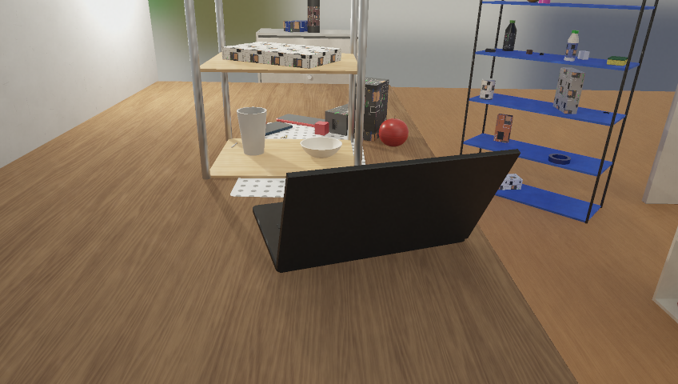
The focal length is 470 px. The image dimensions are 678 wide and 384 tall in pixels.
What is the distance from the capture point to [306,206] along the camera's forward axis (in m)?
0.58

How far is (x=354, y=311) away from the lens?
1.966 ft

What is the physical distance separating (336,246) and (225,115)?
0.67 m

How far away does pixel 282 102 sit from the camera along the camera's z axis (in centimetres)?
165.9

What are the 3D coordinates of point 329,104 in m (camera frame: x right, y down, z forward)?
(-0.032, -0.309, 1.651)

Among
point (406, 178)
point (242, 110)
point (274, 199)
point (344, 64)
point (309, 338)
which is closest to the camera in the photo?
point (309, 338)

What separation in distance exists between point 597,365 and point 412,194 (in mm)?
1272

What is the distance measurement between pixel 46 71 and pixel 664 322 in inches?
84.62

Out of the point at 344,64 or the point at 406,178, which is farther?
the point at 344,64

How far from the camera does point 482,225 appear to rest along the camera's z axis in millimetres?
2381

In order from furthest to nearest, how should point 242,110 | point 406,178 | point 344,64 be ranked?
point 242,110, point 344,64, point 406,178

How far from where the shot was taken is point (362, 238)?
0.67 meters

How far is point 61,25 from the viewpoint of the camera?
4.140 feet

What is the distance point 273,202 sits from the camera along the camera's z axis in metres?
0.90

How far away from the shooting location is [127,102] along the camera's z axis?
162.2cm

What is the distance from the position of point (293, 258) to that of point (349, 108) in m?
0.64

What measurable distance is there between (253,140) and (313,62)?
26.0cm

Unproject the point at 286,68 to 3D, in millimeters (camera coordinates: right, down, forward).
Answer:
(-105, -247, 934)

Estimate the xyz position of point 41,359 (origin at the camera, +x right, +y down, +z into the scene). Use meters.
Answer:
(-0.327, 0.184, 0.512)

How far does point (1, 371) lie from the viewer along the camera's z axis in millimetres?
496

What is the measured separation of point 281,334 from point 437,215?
283 millimetres

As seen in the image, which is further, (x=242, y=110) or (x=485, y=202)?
(x=242, y=110)

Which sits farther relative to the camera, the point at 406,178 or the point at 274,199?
the point at 274,199
